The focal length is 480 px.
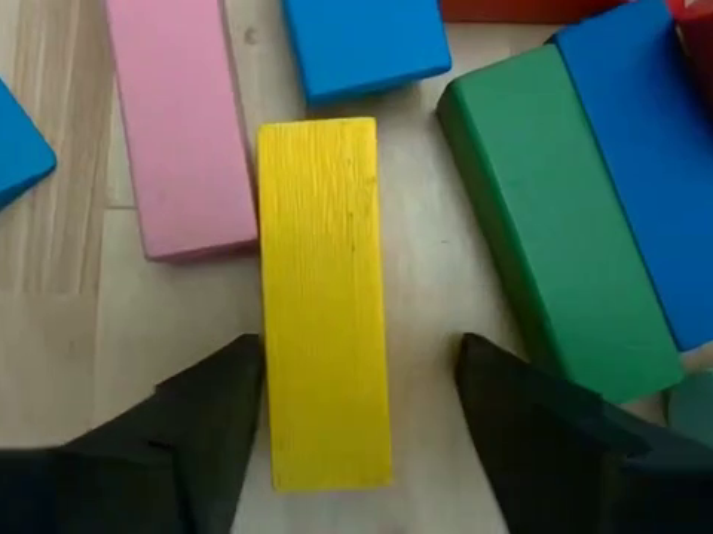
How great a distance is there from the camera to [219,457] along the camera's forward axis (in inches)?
2.80

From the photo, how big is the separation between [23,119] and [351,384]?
9.8 centimetres

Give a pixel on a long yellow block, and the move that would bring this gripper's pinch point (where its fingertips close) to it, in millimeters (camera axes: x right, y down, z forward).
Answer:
(318, 298), offset (-10, -13, -10)

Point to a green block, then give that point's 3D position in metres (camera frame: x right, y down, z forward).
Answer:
[556,252], at (0.041, -0.003, 0.103)

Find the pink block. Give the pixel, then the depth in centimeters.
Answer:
(181, 125), 10.1 centimeters

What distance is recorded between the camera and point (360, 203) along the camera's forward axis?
0.098 metres

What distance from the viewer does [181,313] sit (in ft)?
0.367

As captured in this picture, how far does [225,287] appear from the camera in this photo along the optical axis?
11.3cm

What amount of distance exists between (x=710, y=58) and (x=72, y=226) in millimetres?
142

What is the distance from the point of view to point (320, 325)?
0.099m

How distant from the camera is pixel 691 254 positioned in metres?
0.104

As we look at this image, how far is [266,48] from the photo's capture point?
0.115 meters

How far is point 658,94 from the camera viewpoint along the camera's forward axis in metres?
0.105

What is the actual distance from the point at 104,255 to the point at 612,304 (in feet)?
0.374

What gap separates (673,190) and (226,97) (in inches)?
3.77

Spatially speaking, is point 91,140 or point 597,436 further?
point 91,140

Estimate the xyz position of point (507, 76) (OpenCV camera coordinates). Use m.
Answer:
(0.032, -0.040, 0.104)

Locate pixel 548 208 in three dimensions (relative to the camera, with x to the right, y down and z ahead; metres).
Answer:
(0.040, -0.012, 0.104)

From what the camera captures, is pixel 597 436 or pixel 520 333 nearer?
pixel 597 436

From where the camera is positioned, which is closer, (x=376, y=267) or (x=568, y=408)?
(x=568, y=408)
